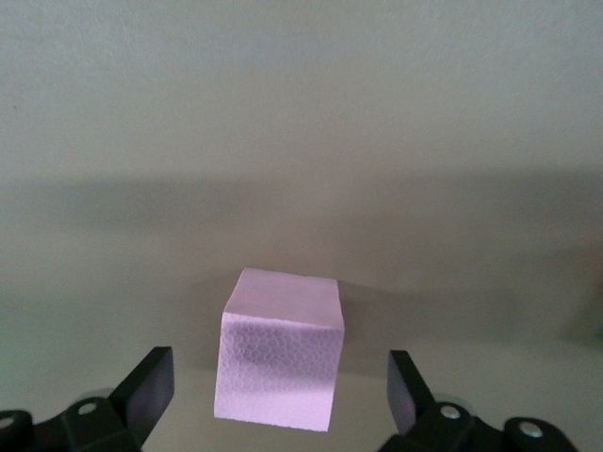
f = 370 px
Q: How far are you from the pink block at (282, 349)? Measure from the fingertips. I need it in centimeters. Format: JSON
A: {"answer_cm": 0.8}
